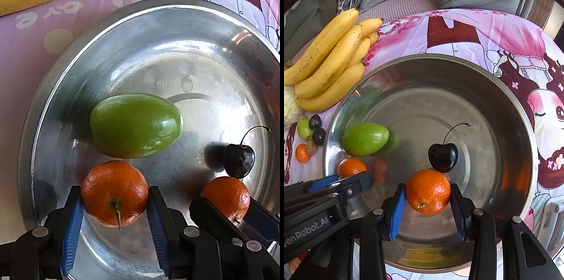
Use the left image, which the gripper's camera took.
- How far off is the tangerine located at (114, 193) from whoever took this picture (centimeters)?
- 10 centimeters.
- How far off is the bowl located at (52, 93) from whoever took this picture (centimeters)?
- 10 centimeters.
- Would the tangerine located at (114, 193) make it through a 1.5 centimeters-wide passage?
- No.
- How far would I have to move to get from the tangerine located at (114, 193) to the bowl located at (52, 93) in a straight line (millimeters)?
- 58 millimeters.
